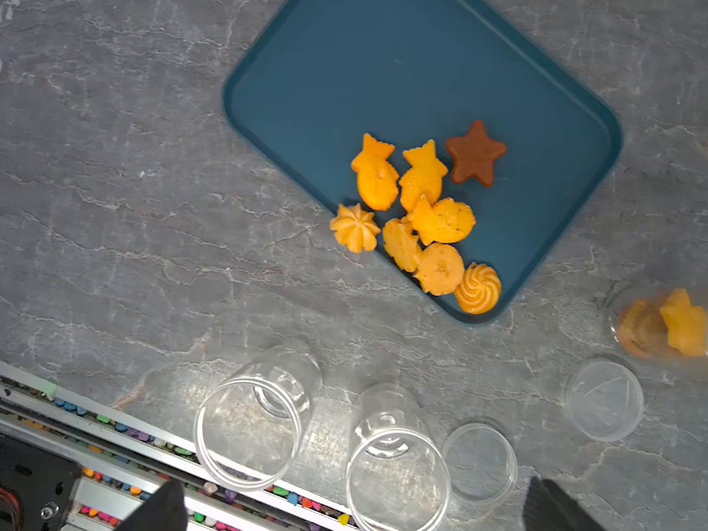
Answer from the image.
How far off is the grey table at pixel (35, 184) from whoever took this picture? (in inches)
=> about 14.2 in
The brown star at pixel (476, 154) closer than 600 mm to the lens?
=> yes
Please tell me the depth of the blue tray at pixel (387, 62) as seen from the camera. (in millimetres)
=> about 363 mm
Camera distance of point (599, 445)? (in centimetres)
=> about 34.6 cm
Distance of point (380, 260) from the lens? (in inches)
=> about 13.9 in
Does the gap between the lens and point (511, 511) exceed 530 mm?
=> no
